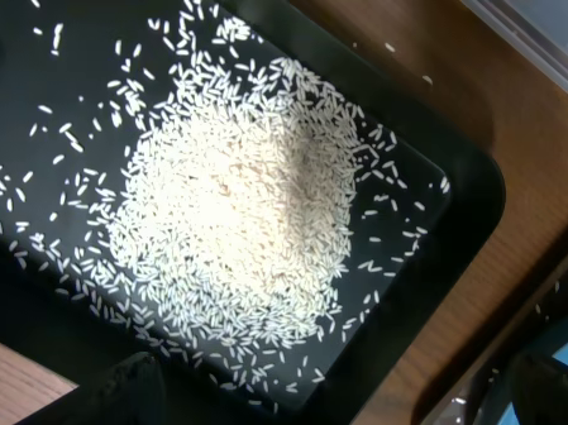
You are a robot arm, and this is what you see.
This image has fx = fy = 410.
I'd like to know the vertical offset, gripper frame, from my fingers' line to the shallow black rectangular tray seen at [1, 76].
Answer:
2.1 in up.
Sideways distance, fingertips to the shallow black rectangular tray seen at [1, 76]?
Answer:
6.2 in left.
Give the along-axis distance from the fingertip plane to the shallow black rectangular tray seen at [1, 76].
Answer:
5.3 in.
